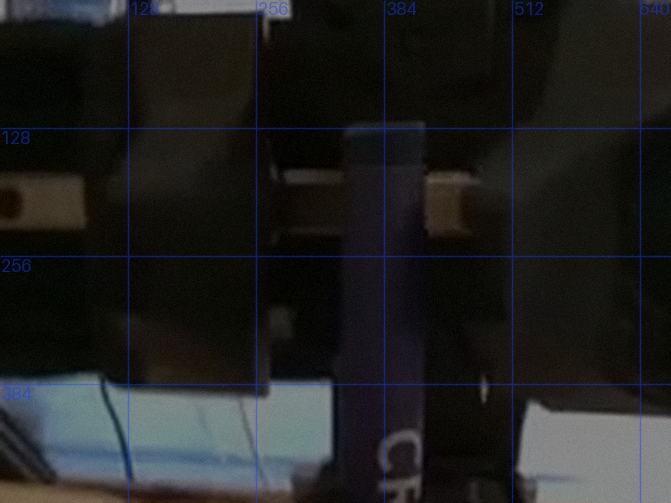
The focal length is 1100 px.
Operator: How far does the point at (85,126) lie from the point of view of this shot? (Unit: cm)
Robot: Maybe 18.0 centimeters.
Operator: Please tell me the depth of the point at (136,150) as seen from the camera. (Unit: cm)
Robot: Approximately 18.2 centimeters.
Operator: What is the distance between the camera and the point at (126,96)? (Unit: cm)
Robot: It's 18.3 centimeters away.
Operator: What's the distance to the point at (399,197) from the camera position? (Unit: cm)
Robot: About 10.0 centimeters.
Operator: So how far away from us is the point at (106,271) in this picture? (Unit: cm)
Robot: That's 18.1 centimeters.
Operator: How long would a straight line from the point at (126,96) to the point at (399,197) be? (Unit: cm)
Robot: I'd say 9.5 centimeters.
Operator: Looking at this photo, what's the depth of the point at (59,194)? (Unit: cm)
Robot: It's about 18.8 centimeters away.
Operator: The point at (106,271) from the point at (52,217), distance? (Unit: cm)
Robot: It's about 1.6 centimeters.
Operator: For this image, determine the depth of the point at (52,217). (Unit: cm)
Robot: It's 18.8 centimeters away.
